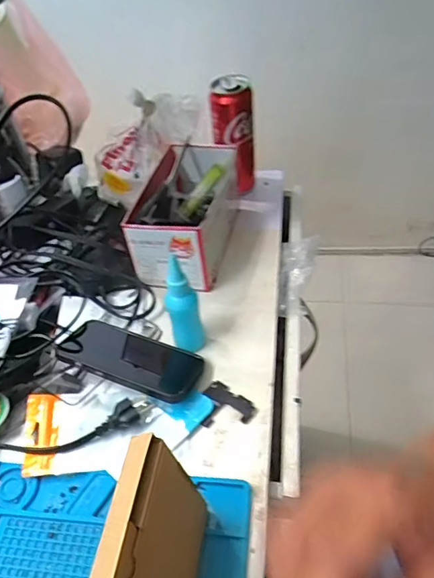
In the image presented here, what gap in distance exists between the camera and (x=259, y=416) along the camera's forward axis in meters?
0.463

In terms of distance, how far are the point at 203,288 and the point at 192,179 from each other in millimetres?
189

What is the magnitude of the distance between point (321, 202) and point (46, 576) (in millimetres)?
1428

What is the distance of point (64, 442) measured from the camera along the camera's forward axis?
445 mm

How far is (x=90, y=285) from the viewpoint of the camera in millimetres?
590

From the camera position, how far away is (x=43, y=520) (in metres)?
0.399

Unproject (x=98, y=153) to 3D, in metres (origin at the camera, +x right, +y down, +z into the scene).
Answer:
(-0.171, -0.191, 0.707)

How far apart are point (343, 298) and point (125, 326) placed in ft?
3.640

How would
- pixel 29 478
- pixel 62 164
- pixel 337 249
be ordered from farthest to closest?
pixel 337 249
pixel 62 164
pixel 29 478

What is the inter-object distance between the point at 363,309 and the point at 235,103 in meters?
1.020

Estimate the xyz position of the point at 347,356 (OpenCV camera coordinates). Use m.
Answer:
(0.404, 0.215, 1.517)

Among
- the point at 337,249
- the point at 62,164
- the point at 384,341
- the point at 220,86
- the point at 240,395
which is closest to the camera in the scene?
the point at 240,395

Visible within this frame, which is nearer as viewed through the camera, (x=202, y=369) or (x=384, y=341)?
(x=202, y=369)

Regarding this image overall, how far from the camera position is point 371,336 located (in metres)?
1.524

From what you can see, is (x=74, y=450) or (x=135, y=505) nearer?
(x=135, y=505)

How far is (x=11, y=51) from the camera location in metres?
0.841

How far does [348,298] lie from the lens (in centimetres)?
155.4

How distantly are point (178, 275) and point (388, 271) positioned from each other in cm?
140.3

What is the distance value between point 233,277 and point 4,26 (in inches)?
23.23

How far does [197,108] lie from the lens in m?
0.695

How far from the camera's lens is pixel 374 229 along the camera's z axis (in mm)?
1673

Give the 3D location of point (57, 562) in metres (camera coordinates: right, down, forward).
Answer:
(-0.135, 0.232, 0.373)

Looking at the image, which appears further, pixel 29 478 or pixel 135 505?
pixel 29 478
